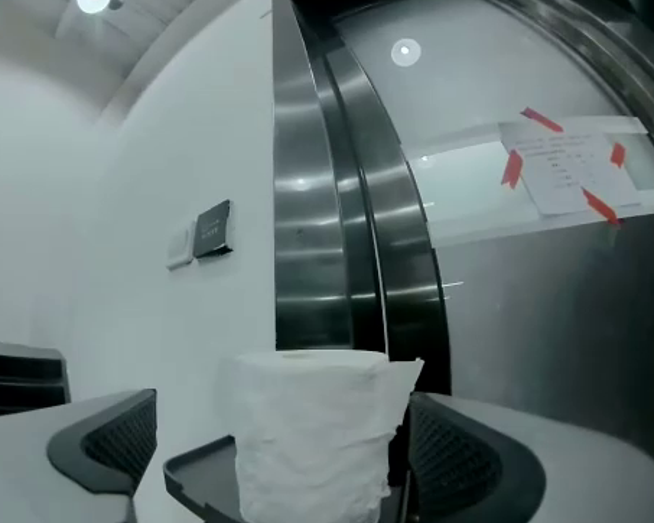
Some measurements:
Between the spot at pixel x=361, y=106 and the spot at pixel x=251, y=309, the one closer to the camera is the spot at pixel x=251, y=309.
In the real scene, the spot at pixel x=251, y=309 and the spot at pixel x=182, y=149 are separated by 57.7 cm, point to point.
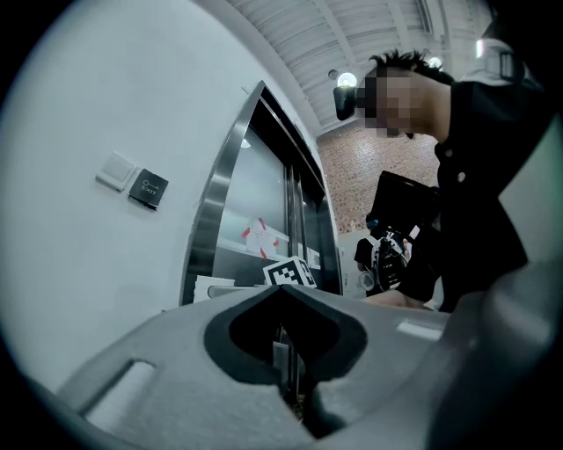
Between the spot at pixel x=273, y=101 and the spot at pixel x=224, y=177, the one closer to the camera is the spot at pixel x=224, y=177.
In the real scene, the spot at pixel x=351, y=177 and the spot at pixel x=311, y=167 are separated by 116.3 cm, point to point.
